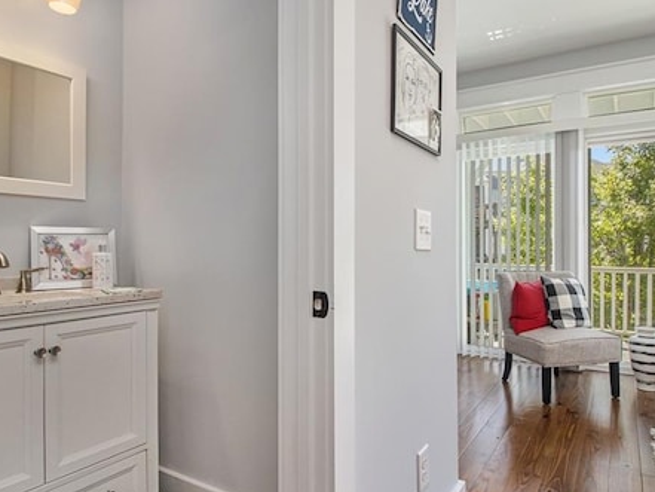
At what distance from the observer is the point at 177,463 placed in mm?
1769

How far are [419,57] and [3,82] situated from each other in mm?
1504

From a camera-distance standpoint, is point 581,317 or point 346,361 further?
point 581,317

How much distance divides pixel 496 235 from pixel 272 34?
127 inches

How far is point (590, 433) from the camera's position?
2.41 meters

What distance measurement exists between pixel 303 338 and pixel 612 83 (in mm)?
3929

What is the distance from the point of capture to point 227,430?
5.30 ft

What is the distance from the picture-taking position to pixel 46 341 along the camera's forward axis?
136 centimetres

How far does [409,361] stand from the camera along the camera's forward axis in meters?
1.32

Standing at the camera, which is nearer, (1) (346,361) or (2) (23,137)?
(1) (346,361)

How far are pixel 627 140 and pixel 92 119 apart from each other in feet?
13.2

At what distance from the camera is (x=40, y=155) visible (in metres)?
1.79

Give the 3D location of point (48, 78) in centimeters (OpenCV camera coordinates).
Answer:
(-109, -65, 182)

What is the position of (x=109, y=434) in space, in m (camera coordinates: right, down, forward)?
(-0.73, 0.64, 1.50)

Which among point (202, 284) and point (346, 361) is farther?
point (202, 284)

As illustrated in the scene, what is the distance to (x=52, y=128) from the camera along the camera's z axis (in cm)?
183

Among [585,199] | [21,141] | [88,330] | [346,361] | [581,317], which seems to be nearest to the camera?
[346,361]

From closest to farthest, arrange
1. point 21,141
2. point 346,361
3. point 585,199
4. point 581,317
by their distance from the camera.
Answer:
point 346,361 < point 21,141 < point 581,317 < point 585,199

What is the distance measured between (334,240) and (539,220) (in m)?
3.55

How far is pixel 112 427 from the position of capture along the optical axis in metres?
1.51

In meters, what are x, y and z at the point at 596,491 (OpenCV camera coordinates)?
(1.17, 1.07, 1.82)

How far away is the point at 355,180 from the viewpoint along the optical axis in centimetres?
106

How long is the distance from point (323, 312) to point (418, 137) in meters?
0.71
